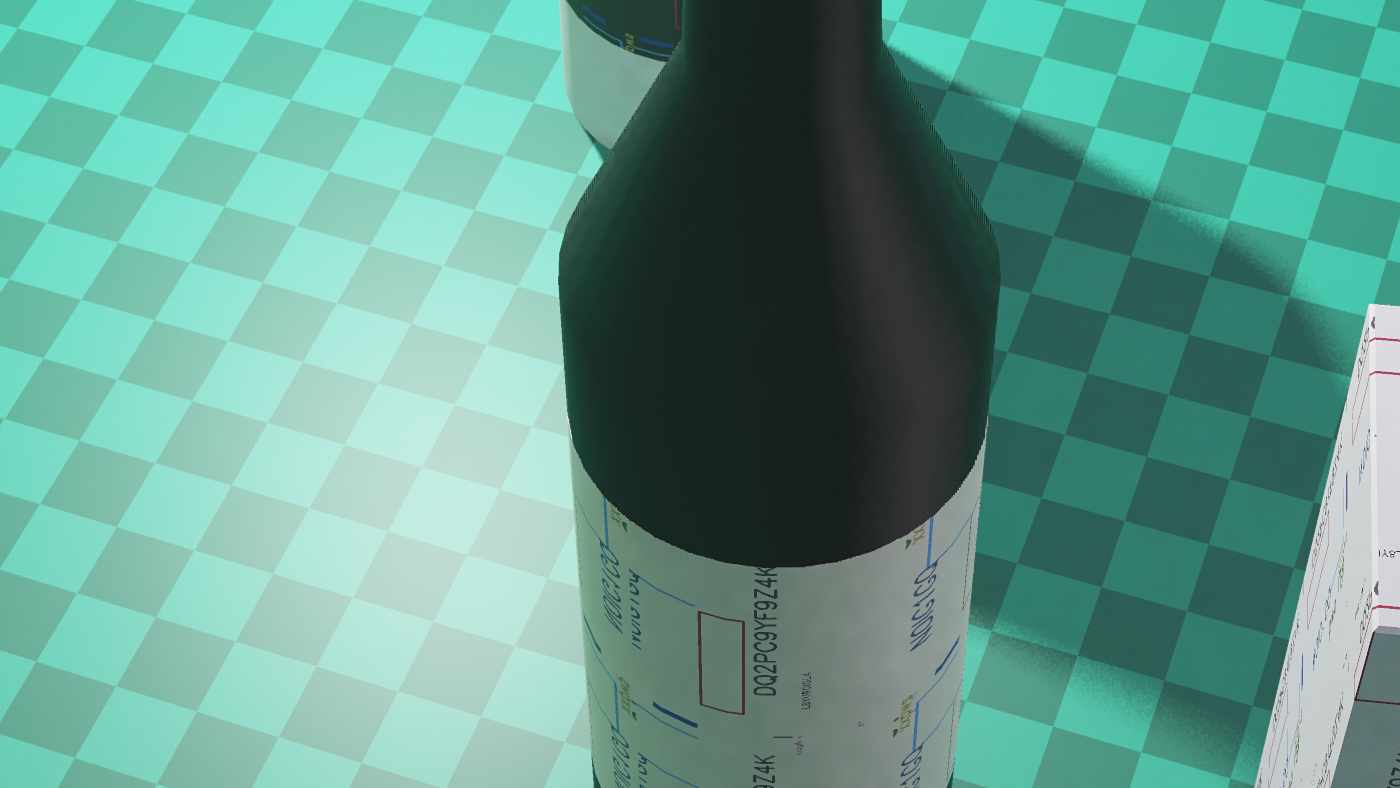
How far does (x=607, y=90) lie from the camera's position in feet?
2.602

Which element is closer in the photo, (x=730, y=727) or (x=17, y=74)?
(x=730, y=727)

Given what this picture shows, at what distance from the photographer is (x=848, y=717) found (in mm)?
581

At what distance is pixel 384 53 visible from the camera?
83.3 centimetres

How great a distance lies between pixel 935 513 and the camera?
54.7 centimetres

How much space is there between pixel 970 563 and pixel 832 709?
3.8 cm

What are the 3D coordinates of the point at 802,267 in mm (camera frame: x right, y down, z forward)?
(16, -20, 498)

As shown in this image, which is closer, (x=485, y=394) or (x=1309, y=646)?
(x=1309, y=646)

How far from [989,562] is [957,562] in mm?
156

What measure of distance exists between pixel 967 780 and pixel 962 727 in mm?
14

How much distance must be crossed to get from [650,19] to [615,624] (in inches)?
9.00

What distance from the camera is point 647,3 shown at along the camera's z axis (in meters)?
0.760

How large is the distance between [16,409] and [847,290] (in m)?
0.319

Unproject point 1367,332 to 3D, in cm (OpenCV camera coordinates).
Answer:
(10.7, -1.0, 50.3)

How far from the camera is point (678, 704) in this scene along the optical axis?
582 mm

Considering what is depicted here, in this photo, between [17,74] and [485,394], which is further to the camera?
[17,74]

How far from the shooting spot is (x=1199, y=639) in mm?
711

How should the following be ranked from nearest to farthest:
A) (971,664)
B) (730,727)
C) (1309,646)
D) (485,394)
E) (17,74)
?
(1309,646) → (730,727) → (971,664) → (485,394) → (17,74)

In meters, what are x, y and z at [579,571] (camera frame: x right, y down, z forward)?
(-0.023, 0.034, 0.594)

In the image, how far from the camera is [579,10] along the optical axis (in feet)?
2.563

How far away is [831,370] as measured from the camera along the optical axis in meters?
0.507

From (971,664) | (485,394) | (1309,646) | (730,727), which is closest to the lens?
(1309,646)

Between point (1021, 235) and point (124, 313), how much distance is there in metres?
0.226
